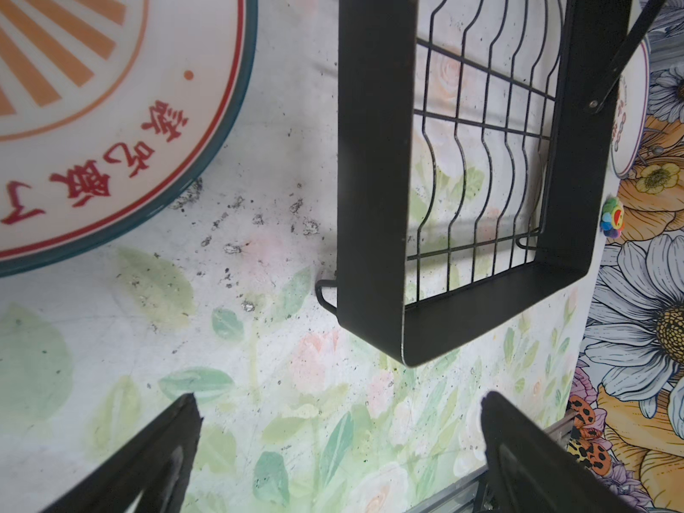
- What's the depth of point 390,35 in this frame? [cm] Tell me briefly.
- The camera is 11.2 centimeters from point 390,35.
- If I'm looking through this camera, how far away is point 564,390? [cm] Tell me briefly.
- 56.8 centimeters from the camera.
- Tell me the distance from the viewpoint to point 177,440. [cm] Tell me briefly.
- Close to 8.3 centimeters.
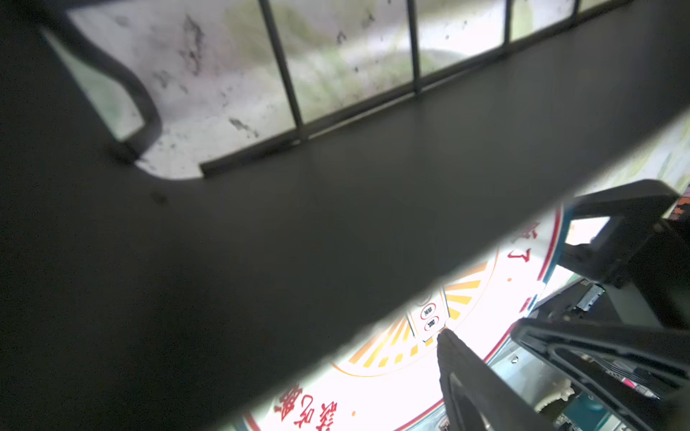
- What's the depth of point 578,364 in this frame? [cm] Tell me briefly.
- The camera is 10.6 centimeters from point 578,364.
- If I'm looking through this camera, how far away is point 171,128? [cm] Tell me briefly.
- 7.0 centimeters from the camera.
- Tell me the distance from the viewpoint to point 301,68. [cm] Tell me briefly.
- Close to 7.8 centimeters.
